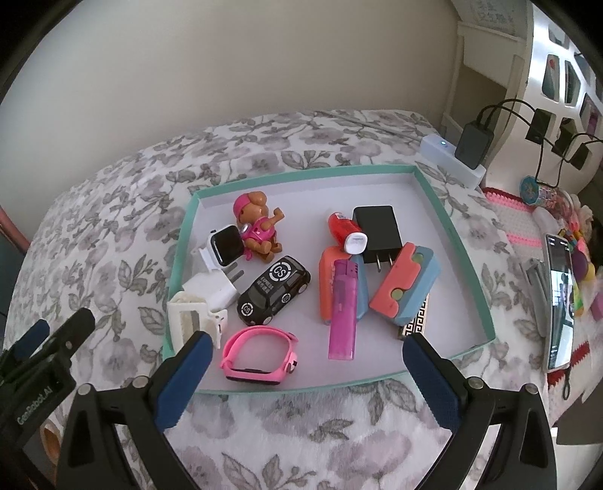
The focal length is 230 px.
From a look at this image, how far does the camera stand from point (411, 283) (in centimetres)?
17.3

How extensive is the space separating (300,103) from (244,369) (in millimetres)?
520

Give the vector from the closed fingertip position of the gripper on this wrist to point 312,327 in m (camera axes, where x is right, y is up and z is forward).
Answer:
(0.005, -0.018, 0.070)

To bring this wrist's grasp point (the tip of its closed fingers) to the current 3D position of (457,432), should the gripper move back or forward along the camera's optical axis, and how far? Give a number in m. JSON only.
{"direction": "back", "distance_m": 0.087}

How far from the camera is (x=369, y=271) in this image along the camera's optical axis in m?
0.22

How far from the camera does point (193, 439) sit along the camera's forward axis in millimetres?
150

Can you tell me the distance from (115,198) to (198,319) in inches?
15.67

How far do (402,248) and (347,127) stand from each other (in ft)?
0.98

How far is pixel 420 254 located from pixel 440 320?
6.9 cm

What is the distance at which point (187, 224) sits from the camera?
0.24m

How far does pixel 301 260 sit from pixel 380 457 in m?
0.20

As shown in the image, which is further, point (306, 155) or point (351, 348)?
point (306, 155)

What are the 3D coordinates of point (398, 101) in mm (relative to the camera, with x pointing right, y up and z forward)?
(220, 392, 419)

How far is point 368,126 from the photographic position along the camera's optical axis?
371 millimetres

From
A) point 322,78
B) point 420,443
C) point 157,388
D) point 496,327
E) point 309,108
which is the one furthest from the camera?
point 309,108

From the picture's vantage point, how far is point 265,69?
356 millimetres

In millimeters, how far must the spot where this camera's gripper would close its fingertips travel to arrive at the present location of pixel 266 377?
66

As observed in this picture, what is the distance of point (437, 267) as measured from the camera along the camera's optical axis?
17.2 centimetres

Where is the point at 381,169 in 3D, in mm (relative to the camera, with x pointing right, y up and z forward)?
(96, 122, 265)

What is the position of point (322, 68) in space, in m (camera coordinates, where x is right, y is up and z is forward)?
(0.034, 0.422, 0.363)

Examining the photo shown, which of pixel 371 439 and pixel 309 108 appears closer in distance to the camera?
pixel 371 439

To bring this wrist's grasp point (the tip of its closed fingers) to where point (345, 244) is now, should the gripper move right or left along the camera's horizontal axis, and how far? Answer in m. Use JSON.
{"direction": "right", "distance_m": 0.031}

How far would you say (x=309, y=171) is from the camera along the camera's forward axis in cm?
26.3

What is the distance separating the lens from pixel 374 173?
270 mm

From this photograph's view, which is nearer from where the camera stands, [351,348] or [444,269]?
[351,348]

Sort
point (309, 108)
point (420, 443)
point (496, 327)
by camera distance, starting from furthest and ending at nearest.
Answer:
point (309, 108) → point (496, 327) → point (420, 443)

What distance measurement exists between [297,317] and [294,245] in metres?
0.08
